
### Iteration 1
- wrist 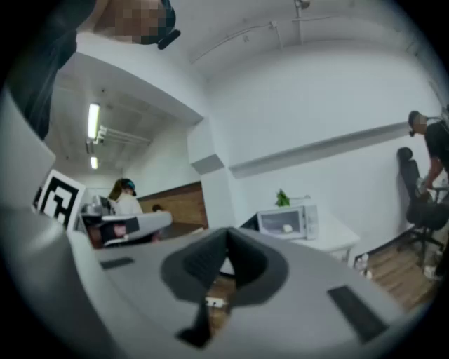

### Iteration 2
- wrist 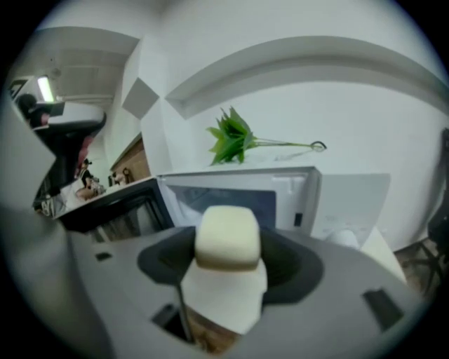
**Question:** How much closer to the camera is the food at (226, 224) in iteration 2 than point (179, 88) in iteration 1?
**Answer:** 81.8 cm

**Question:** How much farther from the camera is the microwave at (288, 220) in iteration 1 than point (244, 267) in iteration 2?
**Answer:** 59.8 cm

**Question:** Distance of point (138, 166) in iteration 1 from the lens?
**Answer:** approximately 300.7 cm

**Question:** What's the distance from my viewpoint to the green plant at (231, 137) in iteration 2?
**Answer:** approximately 21.1 cm

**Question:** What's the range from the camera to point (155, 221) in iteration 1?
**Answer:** approximately 13.7 cm

